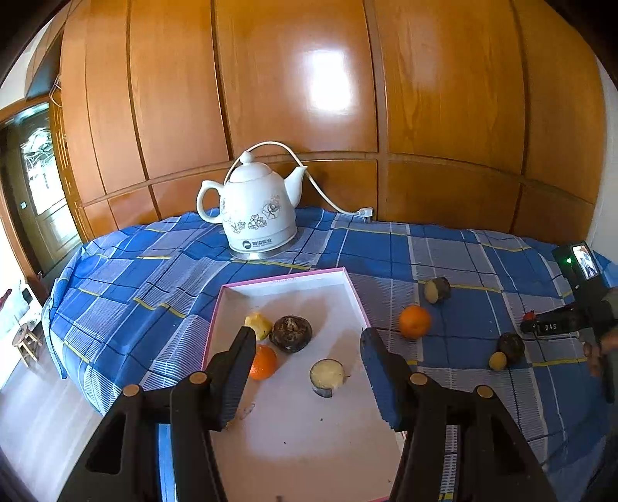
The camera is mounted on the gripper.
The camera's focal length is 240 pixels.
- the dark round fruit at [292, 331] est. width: 2 in
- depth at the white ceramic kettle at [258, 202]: 16 in
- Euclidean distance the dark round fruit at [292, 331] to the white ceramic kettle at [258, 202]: 10 in
